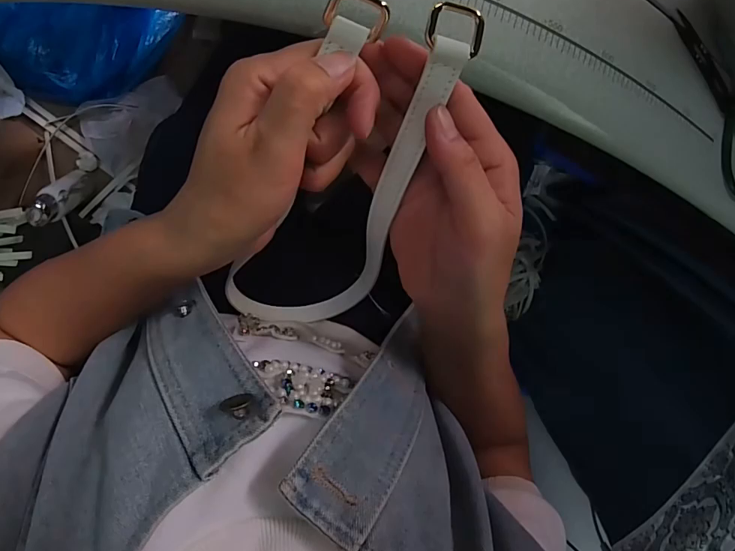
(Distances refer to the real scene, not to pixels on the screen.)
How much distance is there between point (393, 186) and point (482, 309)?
0.254 feet

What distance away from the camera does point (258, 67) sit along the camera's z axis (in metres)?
0.168

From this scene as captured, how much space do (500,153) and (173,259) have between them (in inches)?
6.39

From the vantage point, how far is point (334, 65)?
0.550 feet

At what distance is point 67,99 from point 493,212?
963 millimetres

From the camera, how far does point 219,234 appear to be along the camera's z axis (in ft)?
0.604

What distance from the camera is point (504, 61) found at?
0.874 ft

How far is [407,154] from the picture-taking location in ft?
0.713

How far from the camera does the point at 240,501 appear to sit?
0.195m

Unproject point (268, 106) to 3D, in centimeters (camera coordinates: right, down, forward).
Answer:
(-3.6, -6.4, 16.1)

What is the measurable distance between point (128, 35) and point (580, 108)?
0.780m

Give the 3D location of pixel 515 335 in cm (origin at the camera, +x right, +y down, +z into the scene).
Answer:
(38.2, 14.8, 113.0)

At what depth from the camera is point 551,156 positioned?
0.806 metres

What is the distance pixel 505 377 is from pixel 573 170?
2.229ft

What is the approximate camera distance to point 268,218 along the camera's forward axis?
18.5 centimetres

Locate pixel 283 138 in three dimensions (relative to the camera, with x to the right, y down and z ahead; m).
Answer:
(-0.030, -0.051, 0.163)

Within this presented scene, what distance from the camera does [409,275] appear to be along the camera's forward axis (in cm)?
24.7
